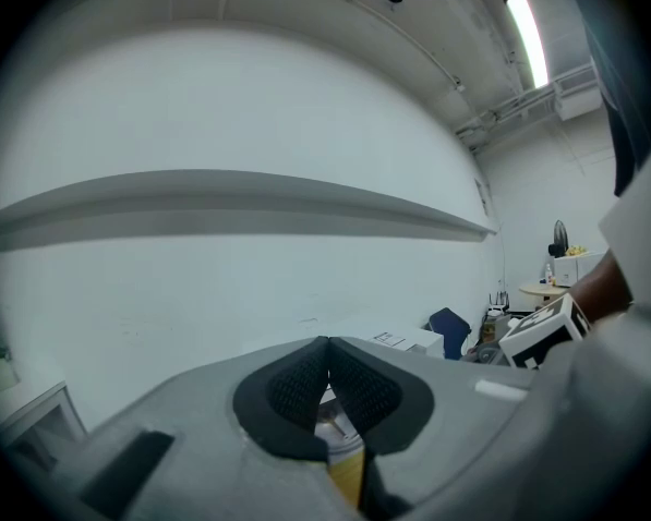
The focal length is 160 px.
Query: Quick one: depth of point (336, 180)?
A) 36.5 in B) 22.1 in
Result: B) 22.1 in
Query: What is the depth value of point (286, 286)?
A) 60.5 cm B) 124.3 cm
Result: A) 60.5 cm
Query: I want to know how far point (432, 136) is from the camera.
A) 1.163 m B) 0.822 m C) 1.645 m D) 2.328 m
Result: A) 1.163 m
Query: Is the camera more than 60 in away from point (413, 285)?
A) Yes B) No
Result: B) No
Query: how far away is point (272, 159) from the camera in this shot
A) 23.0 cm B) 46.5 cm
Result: B) 46.5 cm
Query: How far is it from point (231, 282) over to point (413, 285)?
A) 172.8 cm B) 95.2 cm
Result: B) 95.2 cm
